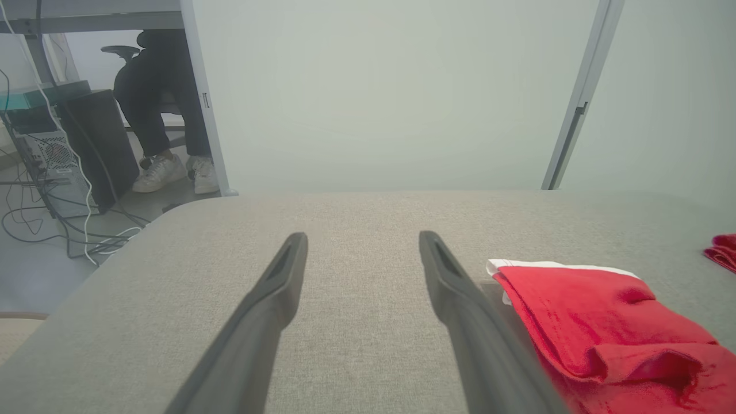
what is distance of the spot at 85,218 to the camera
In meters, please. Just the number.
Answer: 1.163
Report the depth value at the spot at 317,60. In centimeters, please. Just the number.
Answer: 69.7
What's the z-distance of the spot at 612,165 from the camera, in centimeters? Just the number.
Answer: 88.8
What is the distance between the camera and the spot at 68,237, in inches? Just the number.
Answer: 41.0
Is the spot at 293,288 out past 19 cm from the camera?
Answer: No.
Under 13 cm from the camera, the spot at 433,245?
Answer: Yes.
